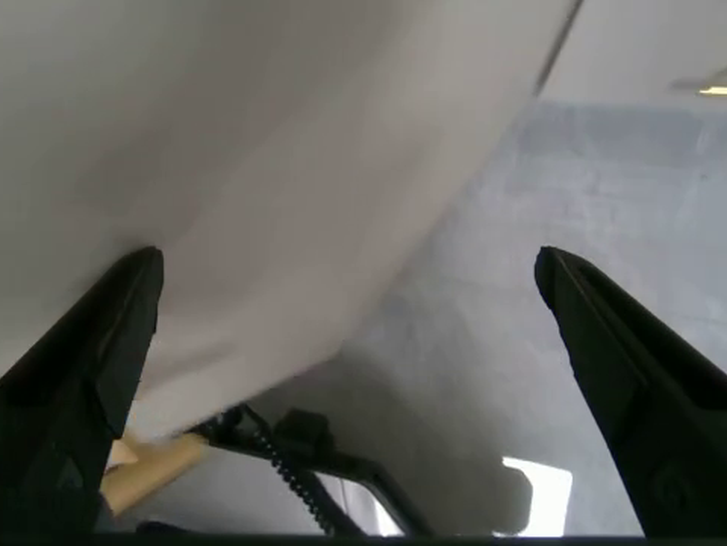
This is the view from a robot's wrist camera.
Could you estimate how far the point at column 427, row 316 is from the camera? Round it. 29in.
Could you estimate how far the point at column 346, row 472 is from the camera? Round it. 20in.
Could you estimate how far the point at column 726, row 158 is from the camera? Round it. 27in.
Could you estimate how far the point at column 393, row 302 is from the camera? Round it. 29in.
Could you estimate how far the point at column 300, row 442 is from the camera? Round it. 21in.
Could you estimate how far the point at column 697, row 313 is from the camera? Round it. 27in.
